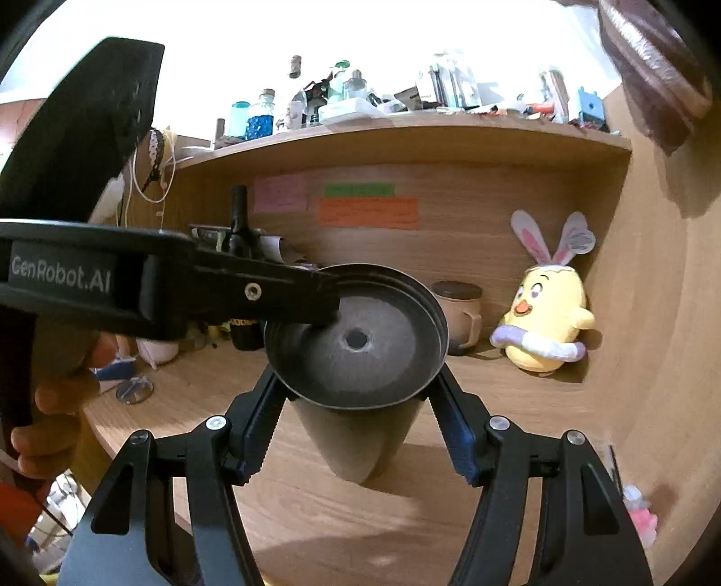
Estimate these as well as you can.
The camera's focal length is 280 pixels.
range the wooden desk seen at column 316, row 510 to the dark cup seen at column 356, row 361: 18 cm.
range pixel column 356, row 111 to pixel column 452, row 177: 27 cm.
range pixel column 440, row 218 to pixel column 271, row 198: 38 cm.
range pixel column 375, row 480 to pixel column 364, row 200: 48 cm.
